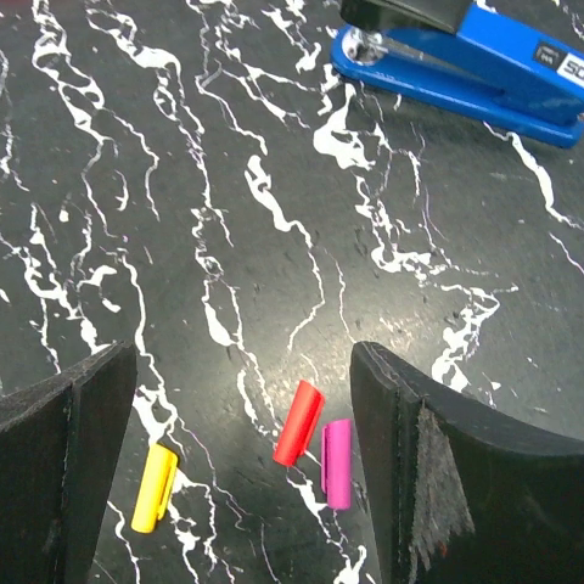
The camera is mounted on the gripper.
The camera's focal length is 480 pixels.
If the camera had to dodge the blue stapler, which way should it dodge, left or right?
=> left
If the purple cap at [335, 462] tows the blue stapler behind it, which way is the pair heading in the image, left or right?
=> left
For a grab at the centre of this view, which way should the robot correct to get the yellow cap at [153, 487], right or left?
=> left
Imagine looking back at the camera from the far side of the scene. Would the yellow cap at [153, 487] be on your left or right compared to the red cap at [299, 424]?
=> right
